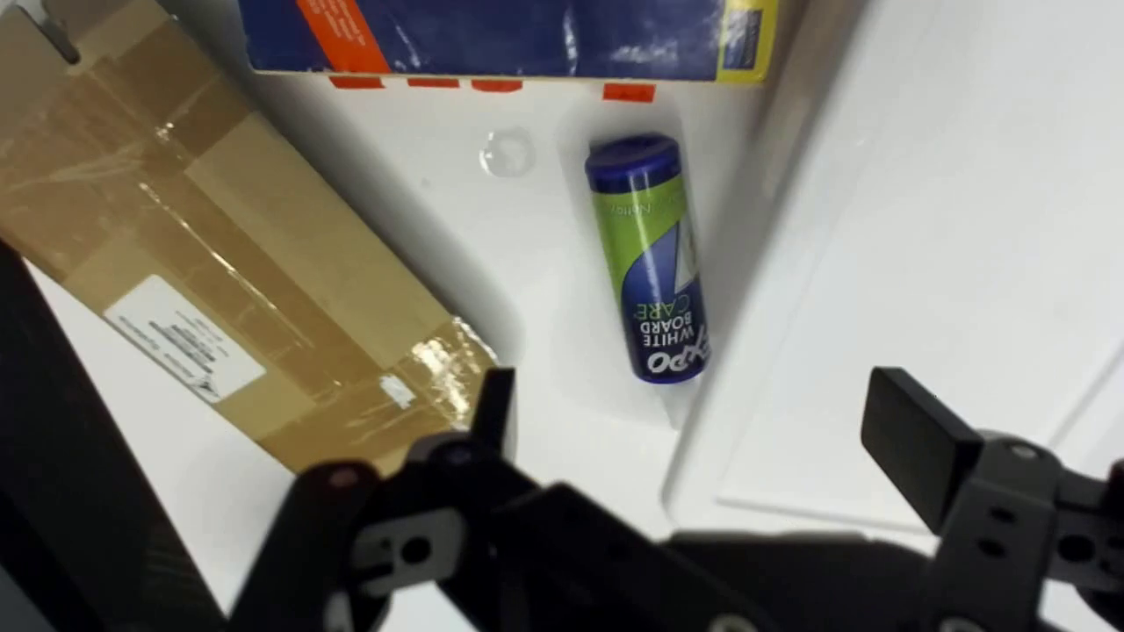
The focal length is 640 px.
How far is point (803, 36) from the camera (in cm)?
32.1
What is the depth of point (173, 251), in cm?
32.1
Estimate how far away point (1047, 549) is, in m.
0.085
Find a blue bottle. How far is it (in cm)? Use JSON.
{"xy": [651, 262], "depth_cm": 36.3}
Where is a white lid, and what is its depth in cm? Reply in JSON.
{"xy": [922, 246], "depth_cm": 26.8}
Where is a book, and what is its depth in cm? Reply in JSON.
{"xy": [526, 35], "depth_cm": 29.6}
